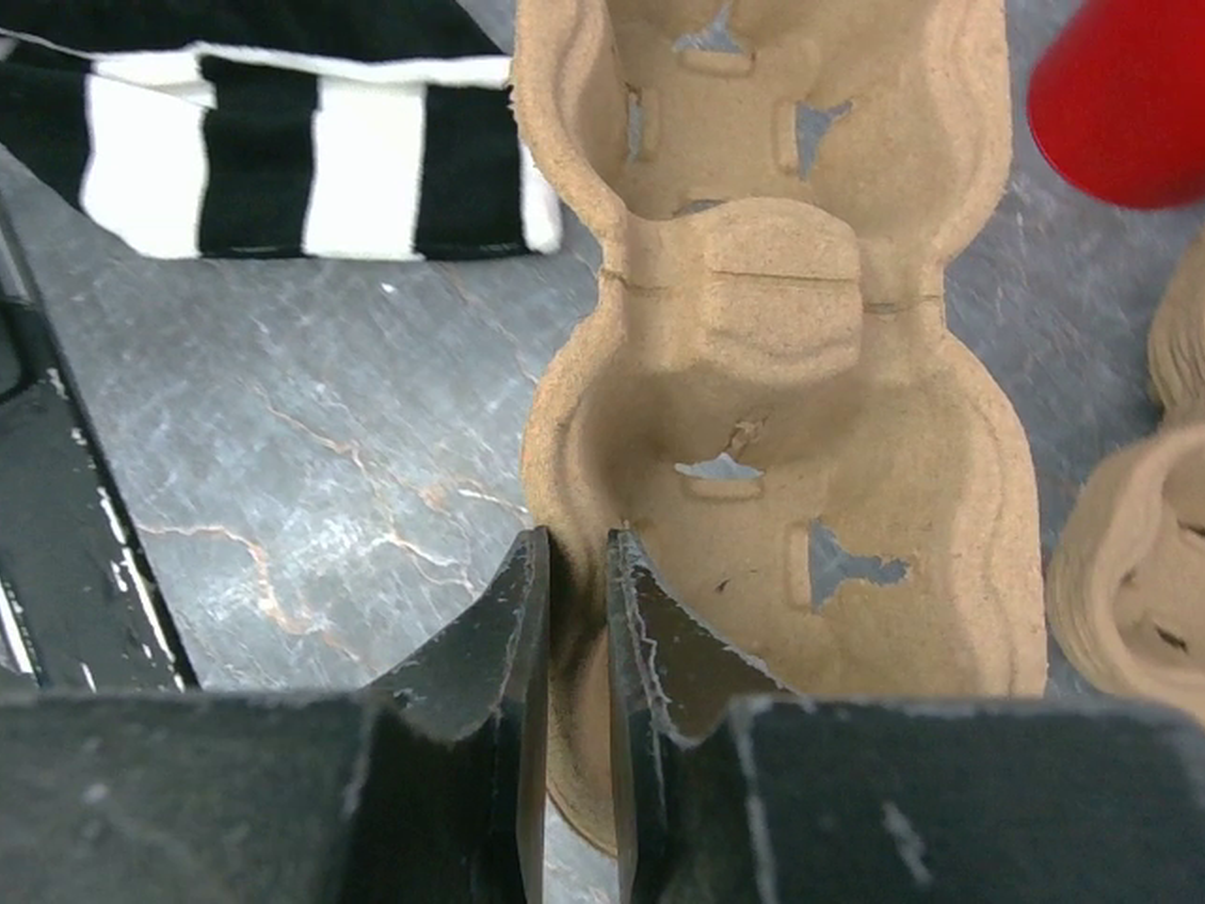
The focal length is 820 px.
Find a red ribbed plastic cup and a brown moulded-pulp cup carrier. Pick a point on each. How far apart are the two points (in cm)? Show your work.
Red ribbed plastic cup: pixel (1177, 83), depth ≈ 31.0 cm
Brown moulded-pulp cup carrier: pixel (761, 353), depth ≈ 15.6 cm
Gap across the image ≈ 22.9 cm
Depth gap = 31.0 - 15.6 = 15.4 cm
Total distance = sqrt(gap across the image^2 + depth gap^2) = sqrt(22.9^2 + 15.4^2) = 27.6 cm
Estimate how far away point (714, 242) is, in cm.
15.5
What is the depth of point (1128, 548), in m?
0.28
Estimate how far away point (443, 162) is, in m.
0.40
